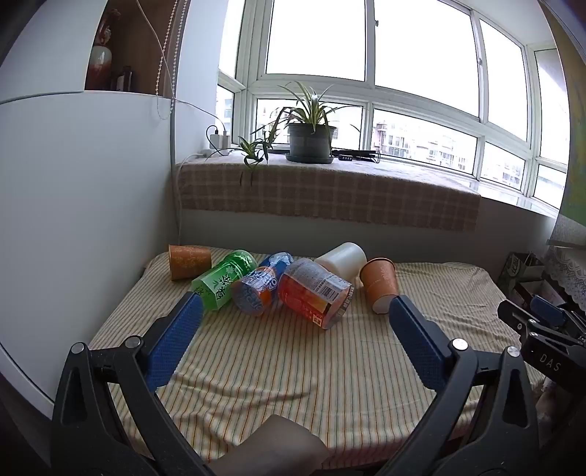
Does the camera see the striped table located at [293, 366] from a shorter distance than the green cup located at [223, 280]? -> Yes.
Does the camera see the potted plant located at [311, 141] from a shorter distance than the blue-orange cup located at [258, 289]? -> No.
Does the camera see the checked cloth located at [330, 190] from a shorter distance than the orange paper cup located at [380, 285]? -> No.
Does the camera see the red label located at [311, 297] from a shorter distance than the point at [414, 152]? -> Yes.
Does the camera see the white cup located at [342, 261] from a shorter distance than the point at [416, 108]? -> Yes.
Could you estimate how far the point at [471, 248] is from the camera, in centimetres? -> Approx. 58.1 cm.
